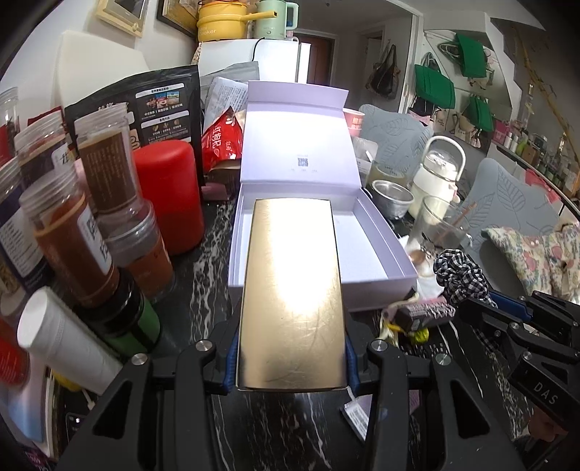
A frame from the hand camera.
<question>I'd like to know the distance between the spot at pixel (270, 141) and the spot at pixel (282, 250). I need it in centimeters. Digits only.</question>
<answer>34.8</answer>
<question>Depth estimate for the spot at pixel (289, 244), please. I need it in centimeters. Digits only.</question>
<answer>10.8</answer>
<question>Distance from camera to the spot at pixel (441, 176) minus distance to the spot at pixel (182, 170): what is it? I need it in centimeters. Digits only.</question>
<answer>10.9</answer>
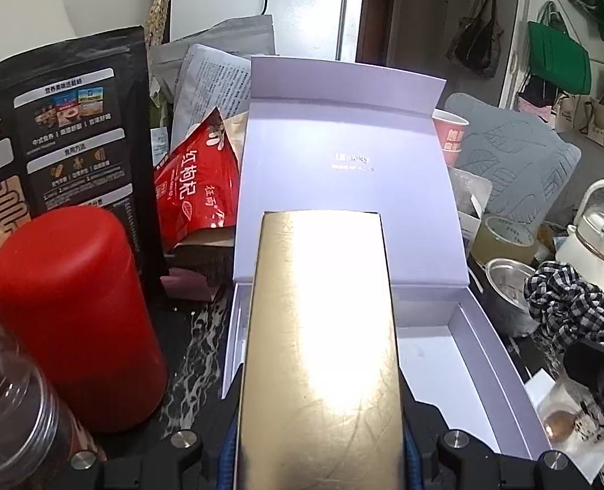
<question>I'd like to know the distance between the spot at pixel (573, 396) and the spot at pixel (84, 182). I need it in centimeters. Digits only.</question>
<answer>41.6</answer>
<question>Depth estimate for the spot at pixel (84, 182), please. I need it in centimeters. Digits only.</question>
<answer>23.6</answer>
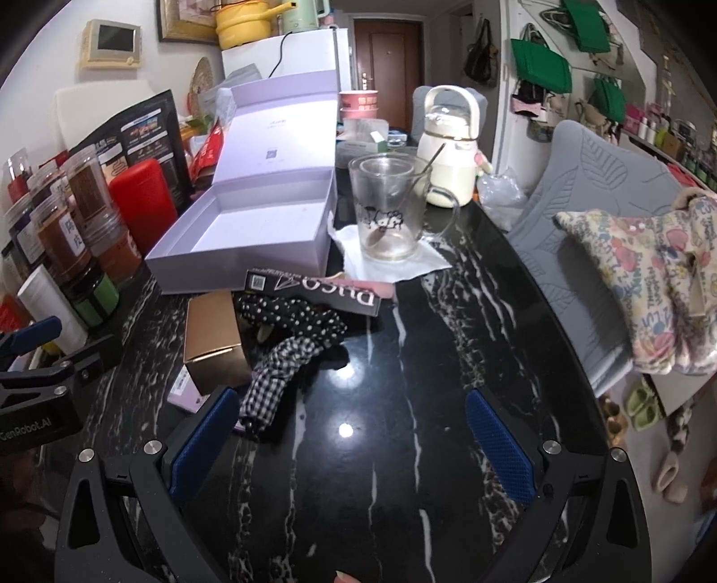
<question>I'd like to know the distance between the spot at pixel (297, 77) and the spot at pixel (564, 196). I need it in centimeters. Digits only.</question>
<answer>56.7</answer>
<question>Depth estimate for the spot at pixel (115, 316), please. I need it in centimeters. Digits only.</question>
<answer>28.0</answer>
